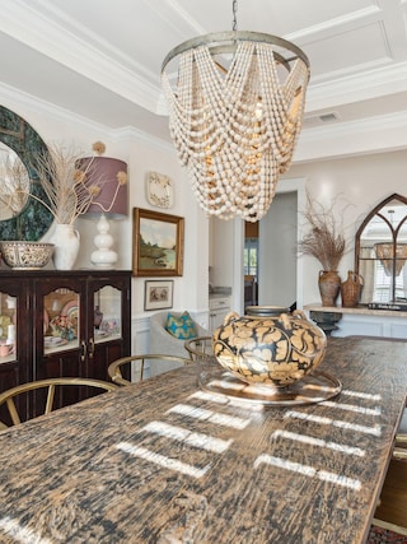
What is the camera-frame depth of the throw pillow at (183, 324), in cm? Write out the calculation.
Edge pixels: (163, 326), (196, 326)
Physical size across the line of sight ≈ 29.9 cm
Apparent size = 196 − 163 = 33 px
Focal length ≈ 410 px
Distance from the camera = focal length × physical size ÷ apparent size = 410 × 29.9 ÷ 33 = 371.5 cm
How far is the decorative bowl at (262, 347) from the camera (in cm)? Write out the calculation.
Edge pixels: (212, 347), (326, 347)
Physical size across the line of sight ≈ 38.2 cm
Apparent size = 326 − 212 = 114 px
Distance from the camera = focal length × physical size ÷ apparent size = 410 × 38.2 ÷ 114 = 137.4 cm
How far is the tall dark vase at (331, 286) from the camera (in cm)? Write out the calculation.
Edge pixels: (330, 270), (329, 307)
Physical size across the line of sight ≈ 38.8 cm
Apparent size = √((330 − 329)² + (307 − 270)²) = 37 px
Distance from the camera = focal length × physical size ÷ apparent size = 410 × 38.8 ÷ 37 = 429.9 cm
